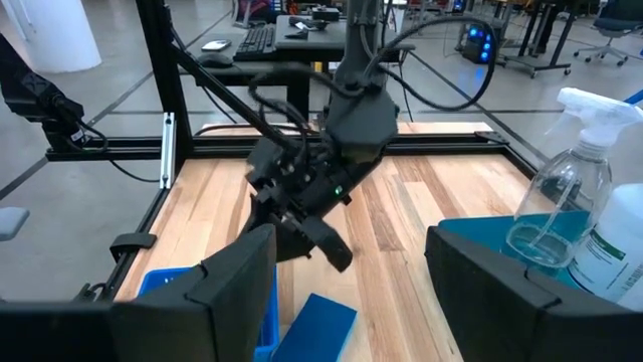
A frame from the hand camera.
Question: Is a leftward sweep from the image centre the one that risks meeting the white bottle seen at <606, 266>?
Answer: No

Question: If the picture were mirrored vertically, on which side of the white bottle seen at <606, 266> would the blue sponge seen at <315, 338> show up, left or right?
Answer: Left

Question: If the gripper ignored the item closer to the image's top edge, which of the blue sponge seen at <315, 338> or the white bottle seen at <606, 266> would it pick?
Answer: The blue sponge

